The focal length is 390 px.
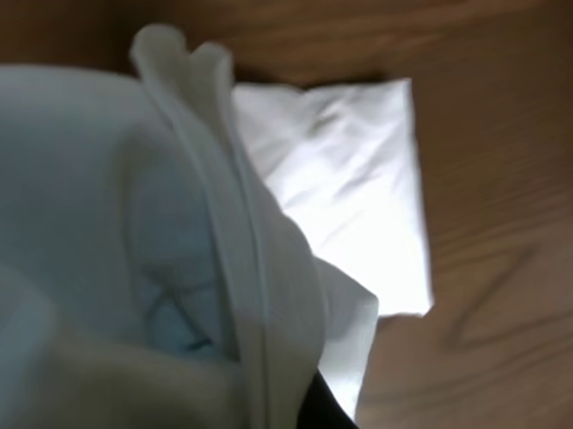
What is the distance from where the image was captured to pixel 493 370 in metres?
0.319

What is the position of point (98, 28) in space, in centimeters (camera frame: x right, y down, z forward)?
(-12.2, -12.2, 24.1)

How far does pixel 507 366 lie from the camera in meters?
0.323

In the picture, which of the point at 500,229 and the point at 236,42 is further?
the point at 500,229

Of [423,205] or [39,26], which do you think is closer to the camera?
[39,26]

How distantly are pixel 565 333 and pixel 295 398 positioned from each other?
361 mm

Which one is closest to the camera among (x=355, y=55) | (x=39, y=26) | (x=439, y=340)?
(x=39, y=26)

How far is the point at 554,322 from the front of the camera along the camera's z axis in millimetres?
333

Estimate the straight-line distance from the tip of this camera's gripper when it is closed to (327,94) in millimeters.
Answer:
222

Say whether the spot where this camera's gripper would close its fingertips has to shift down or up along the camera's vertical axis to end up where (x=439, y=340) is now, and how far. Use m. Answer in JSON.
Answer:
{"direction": "down", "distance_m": 0.063}

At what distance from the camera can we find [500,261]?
1.046 ft

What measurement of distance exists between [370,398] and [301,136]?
0.656 ft

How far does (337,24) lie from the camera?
0.924ft

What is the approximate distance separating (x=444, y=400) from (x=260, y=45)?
0.300 m

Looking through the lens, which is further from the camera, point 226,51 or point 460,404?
point 460,404

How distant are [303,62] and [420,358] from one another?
0.776 ft

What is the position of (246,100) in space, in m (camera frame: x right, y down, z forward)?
(-0.028, -0.078, 0.263)

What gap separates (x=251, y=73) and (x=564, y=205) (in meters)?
0.273

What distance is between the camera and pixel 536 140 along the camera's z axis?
0.325 metres

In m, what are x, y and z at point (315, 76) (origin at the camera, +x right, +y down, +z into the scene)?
(0.020, -0.098, 0.279)

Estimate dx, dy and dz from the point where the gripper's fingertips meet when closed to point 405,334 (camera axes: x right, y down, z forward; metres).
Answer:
(0.098, 0.056, 0.205)

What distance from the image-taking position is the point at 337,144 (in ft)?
0.909

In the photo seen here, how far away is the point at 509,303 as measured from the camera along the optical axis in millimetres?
322

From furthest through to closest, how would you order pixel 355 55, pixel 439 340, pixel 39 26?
1. pixel 439 340
2. pixel 355 55
3. pixel 39 26

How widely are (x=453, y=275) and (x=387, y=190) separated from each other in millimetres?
87

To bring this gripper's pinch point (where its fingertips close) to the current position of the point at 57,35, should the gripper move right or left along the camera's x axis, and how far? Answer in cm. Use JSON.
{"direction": "left", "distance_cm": 13.7}

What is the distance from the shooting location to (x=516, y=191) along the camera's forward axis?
0.321 meters
